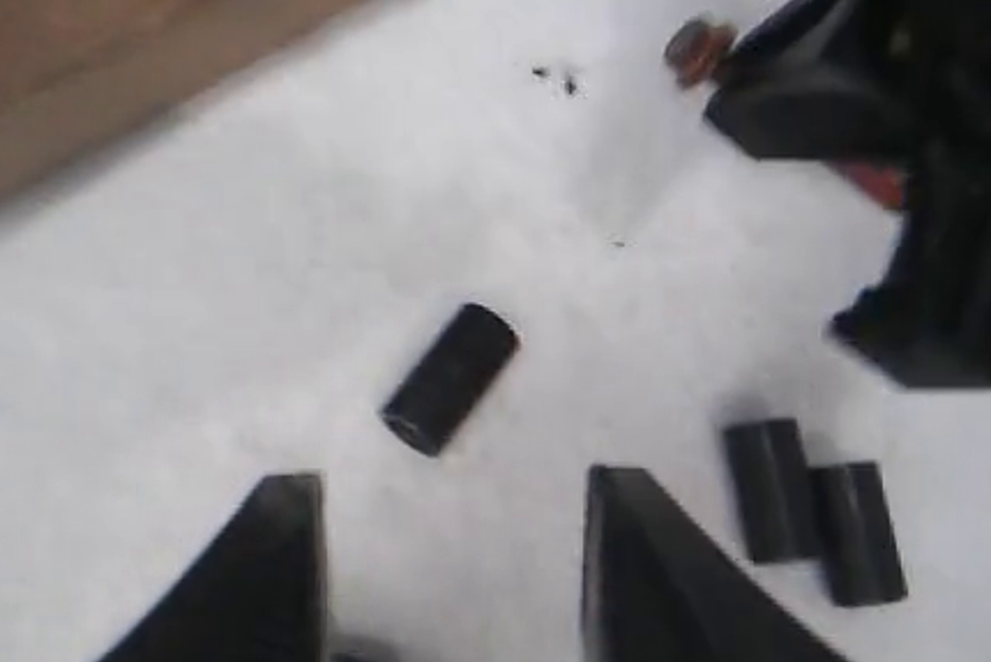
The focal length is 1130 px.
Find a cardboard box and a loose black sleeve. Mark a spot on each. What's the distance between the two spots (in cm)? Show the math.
Cardboard box: at (164, 54), depth ≈ 24.2 cm
Loose black sleeve: at (448, 379), depth ≈ 26.6 cm
Difference across the image ≈ 9.4 cm
Depth difference = 26.6 − 24.2 = 2.4 cm
Distance = √(difference across the image² + depth difference²) = √(9.4² + 2.4²) = 9.7 cm
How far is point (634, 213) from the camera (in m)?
0.304
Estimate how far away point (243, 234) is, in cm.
27.5
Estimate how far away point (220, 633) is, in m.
0.084
